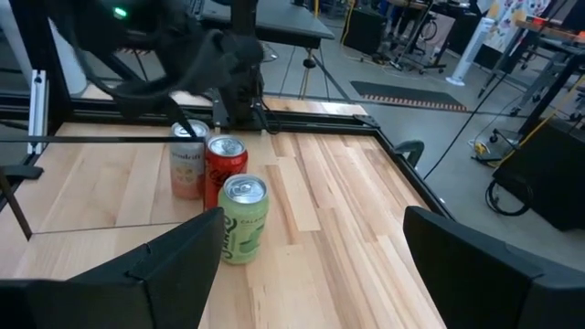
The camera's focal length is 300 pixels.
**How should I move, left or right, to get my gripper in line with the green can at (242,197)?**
Left.

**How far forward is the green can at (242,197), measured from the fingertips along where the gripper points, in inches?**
8.9 inches.

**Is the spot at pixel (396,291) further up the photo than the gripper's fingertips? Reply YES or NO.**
NO.

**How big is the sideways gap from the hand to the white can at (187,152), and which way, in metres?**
Left 0.164 metres.

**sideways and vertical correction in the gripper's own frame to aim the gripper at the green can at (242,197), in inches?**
Left 2.7 inches and down 4.1 inches.

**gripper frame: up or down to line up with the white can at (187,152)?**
Down.

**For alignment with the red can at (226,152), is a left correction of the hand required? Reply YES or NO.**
YES.

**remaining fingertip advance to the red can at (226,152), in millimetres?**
309 millimetres.

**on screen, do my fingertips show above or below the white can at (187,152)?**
Below.

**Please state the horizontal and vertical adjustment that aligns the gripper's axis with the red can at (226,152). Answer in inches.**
Left 4.1 inches and down 2.9 inches.

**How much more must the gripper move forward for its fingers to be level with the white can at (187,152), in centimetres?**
32.1 centimetres.

